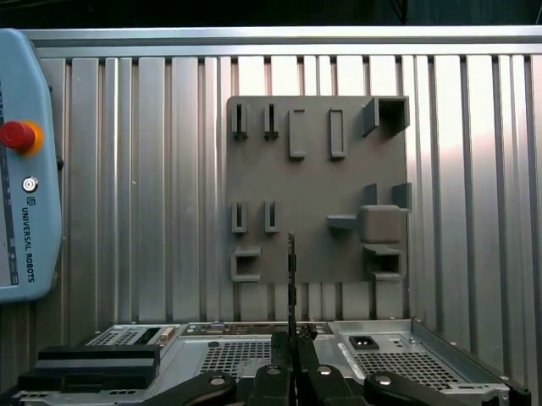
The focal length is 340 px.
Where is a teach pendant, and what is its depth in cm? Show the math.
Pixel: (29, 228)
Endpoints: (30, 43), (30, 299)
Apparent size = 299 - 43 = 256 px
Real size ≈ 27.4 cm
Distance = focal length × real size / apparent size = 340 × 27.4 / 256 = 36.4 cm
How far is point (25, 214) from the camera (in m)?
0.349
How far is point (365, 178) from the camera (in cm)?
38.7
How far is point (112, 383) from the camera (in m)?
0.234
